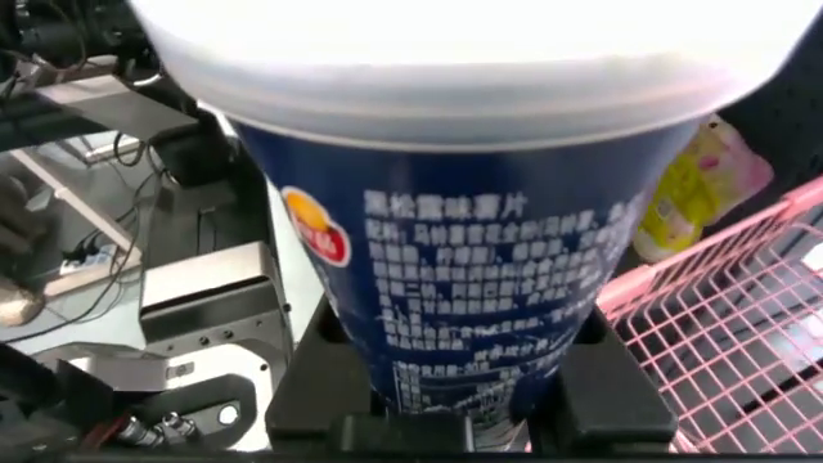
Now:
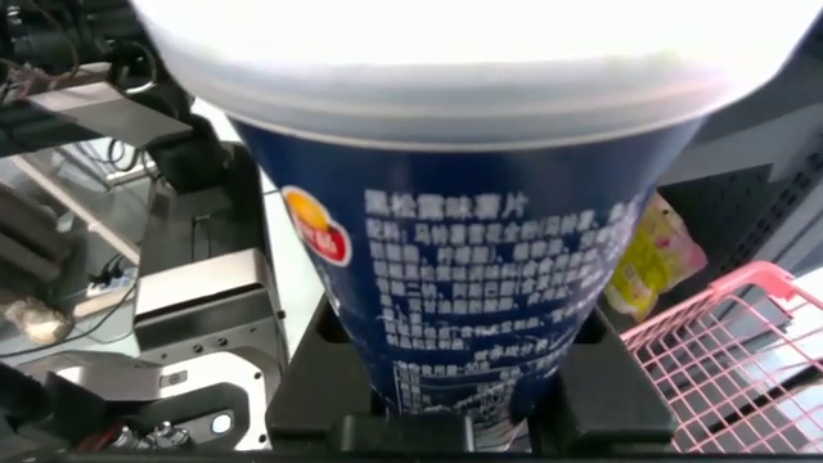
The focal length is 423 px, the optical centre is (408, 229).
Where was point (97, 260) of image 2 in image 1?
[71, 237]
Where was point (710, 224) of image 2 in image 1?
[773, 133]
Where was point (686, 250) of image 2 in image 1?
[741, 167]
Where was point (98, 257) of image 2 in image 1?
[73, 234]
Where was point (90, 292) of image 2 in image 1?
[63, 270]
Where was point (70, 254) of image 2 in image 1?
[44, 232]
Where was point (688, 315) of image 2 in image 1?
[746, 246]
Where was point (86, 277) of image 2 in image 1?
[59, 254]
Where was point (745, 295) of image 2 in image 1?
[815, 223]
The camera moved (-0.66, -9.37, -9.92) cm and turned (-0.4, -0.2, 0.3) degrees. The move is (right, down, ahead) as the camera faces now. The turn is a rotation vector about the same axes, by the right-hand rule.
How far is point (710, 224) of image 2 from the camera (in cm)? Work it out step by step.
In image 1: (773, 133)
Lens distortion: small
Corrected for the turn = (773, 133) rotated by (0.4, 0.2, -0.3) degrees = (776, 128)
Parallax in y = 128 − 224 = -96 px
Pixels from centre = 128 − 229 = -101 px
Depth = (focal length × move down − pixels from centre × move ahead) / parallax = (423 × (-9.37) − (-101) × (-9.92)) / (-96) = (-3963.51 − 1001.92) / (-96) = -4965.43 / (-96) = 51.7 cm
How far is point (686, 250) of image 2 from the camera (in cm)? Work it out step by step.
In image 1: (741, 167)
Lens distortion: small
Corrected for the turn = (741, 167) rotated by (0.4, 0.2, -0.3) degrees = (743, 162)
Parallax in y = 162 − 250 = -88 px
Pixels from centre = 162 − 229 = -67 px
Depth = (focal length × move down − pixels from centre × move ahead) / parallax = (423 × (-9.37) − (-67) × (-9.92)) / (-88) = (-3963.51 − 664.64) / (-88) = -4628.15 / (-88) = 52.6 cm
